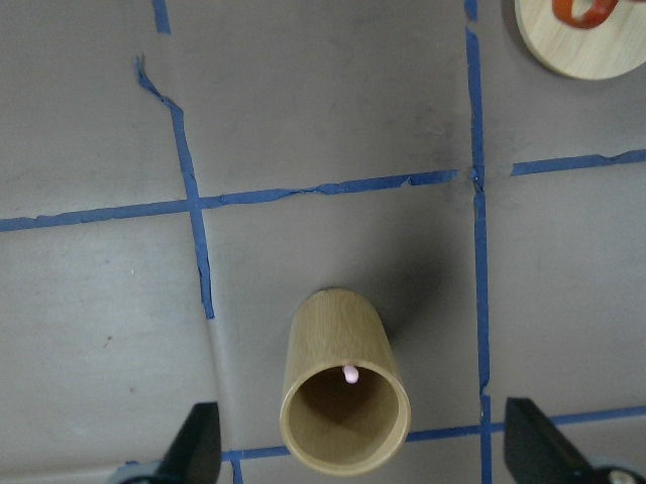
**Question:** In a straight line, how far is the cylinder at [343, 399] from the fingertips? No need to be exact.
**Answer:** around 22cm

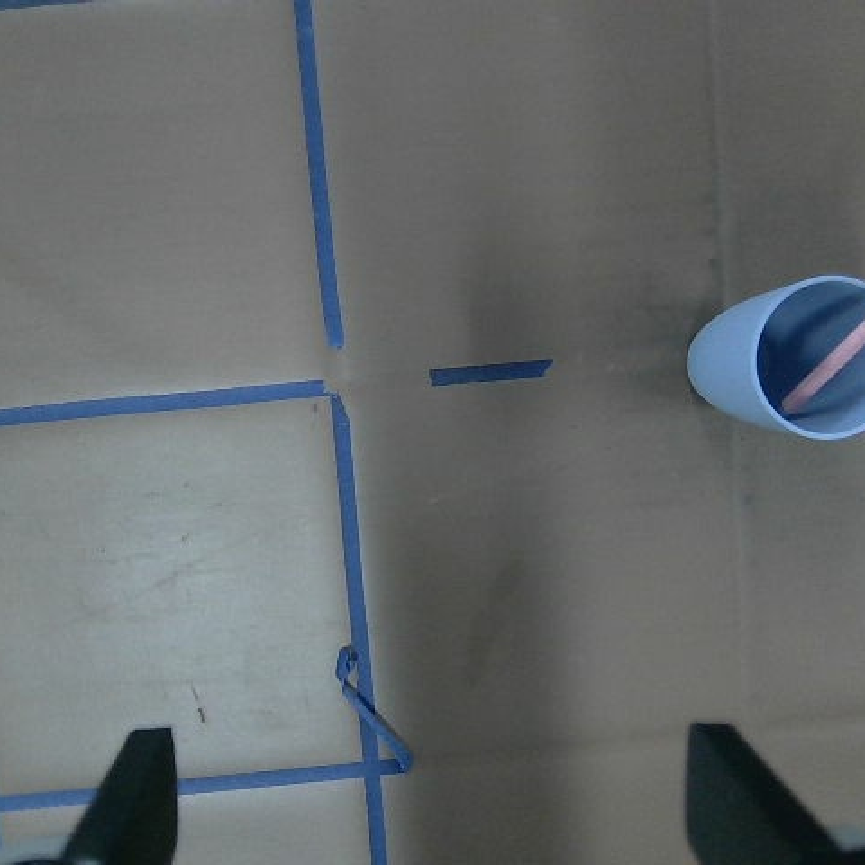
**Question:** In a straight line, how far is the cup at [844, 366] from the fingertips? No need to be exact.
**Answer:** around 38cm

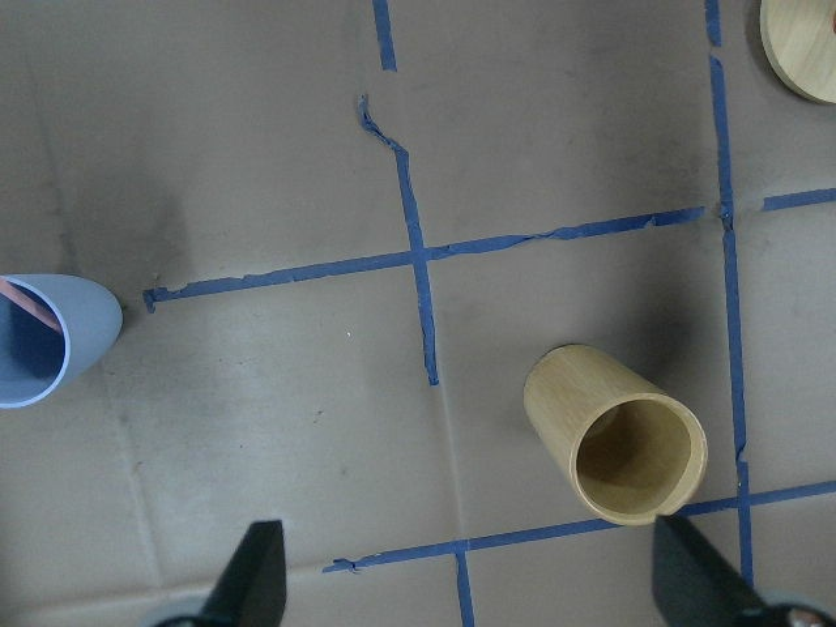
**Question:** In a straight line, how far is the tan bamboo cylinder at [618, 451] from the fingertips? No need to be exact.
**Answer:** around 31cm

